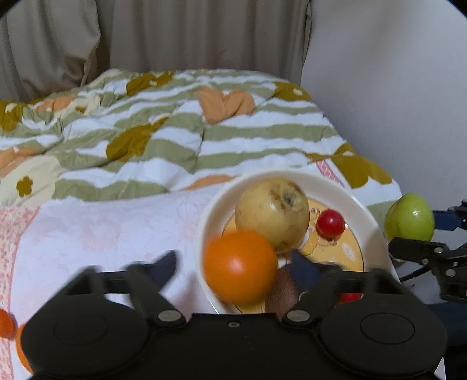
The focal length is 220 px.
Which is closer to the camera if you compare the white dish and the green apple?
The green apple
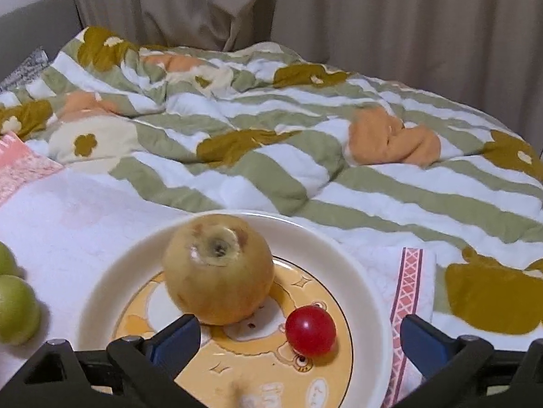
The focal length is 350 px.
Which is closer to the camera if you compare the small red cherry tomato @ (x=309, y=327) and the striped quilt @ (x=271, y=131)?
The small red cherry tomato
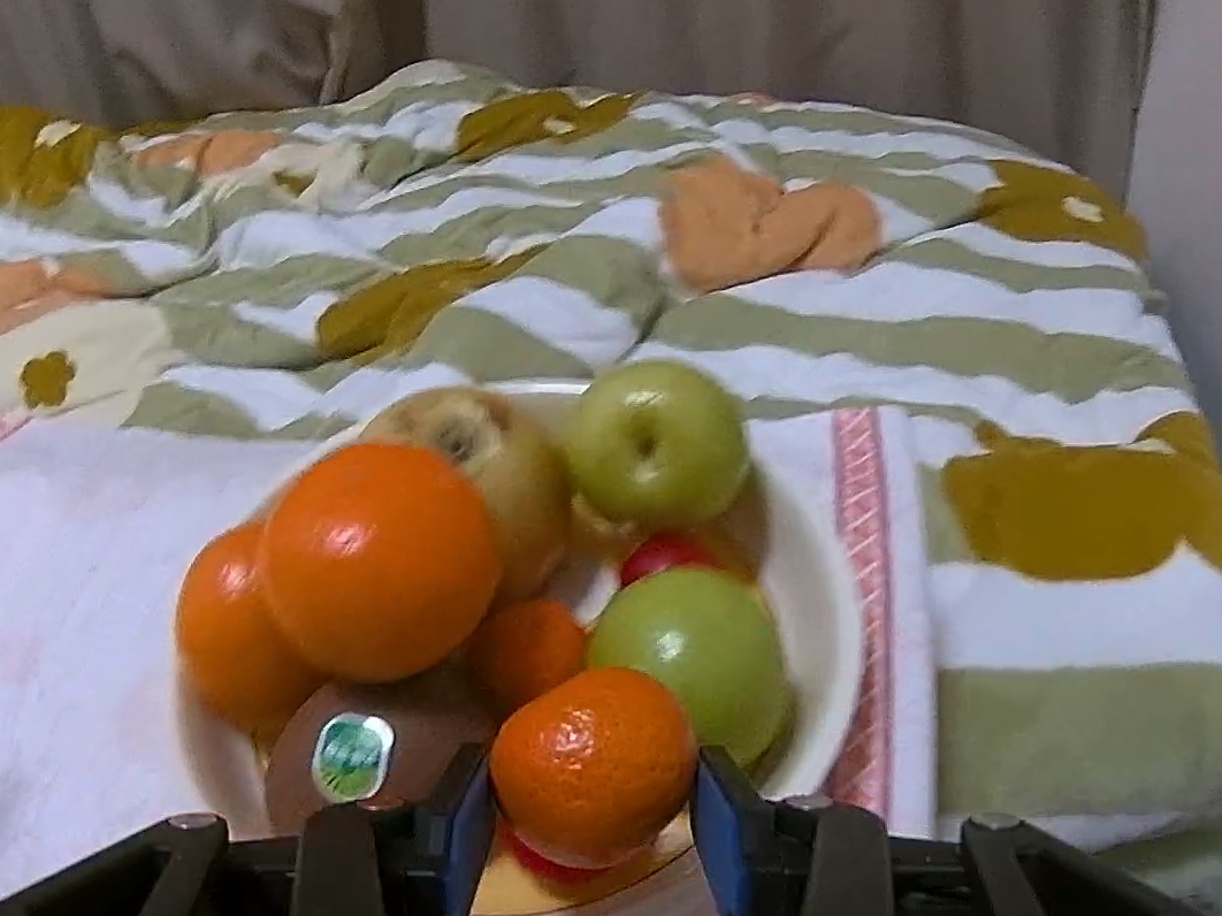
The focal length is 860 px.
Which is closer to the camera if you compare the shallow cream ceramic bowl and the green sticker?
The green sticker
